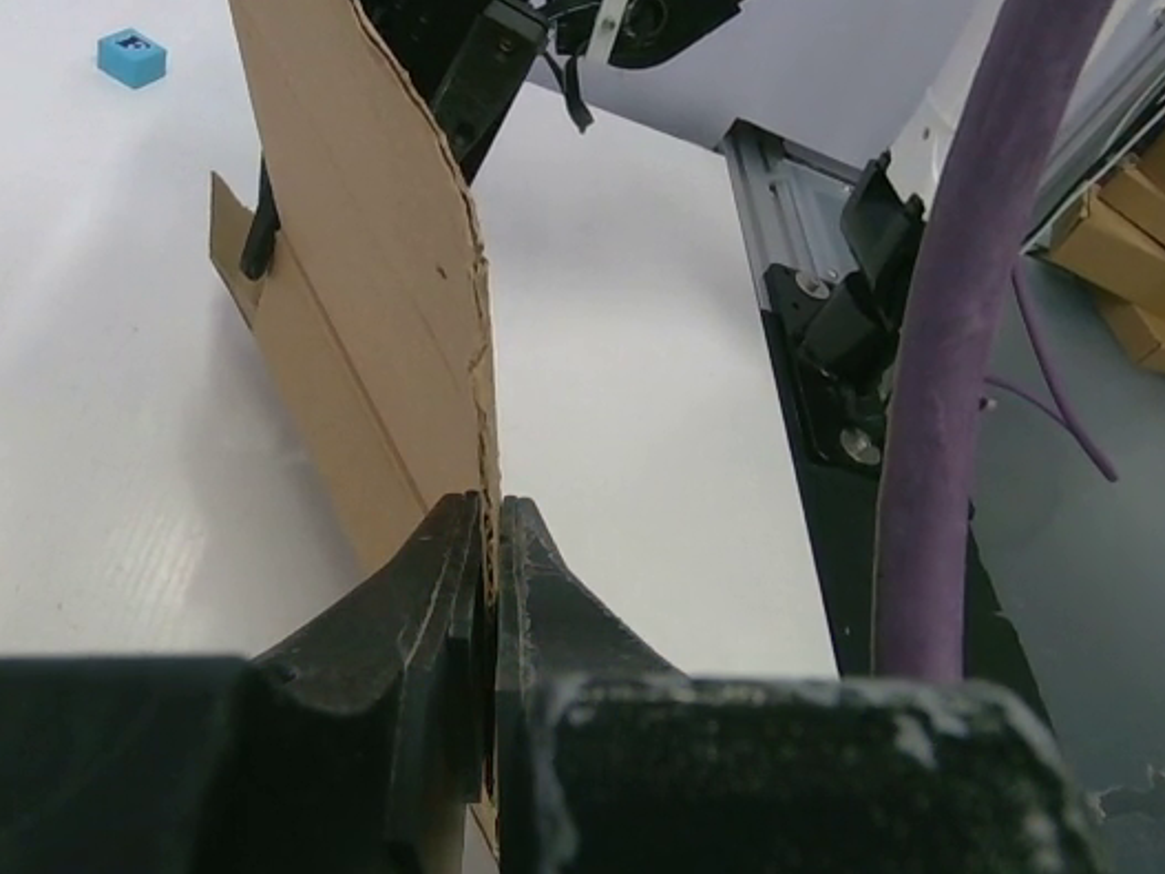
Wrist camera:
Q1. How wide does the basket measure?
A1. Basket not found.

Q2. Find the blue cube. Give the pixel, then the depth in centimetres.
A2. (131, 54), 52.6cm

